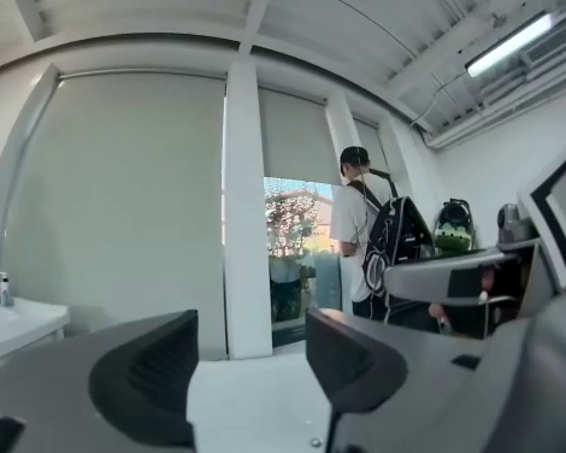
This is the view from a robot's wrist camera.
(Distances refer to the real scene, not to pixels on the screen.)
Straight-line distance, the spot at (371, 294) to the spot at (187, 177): 1.2 meters.
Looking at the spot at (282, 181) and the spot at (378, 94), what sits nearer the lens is the spot at (282, 181).
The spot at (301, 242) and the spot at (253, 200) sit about 0.5 meters from each other.
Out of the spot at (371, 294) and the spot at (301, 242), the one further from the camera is the spot at (301, 242).
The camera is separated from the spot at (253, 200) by 1.0 meters.
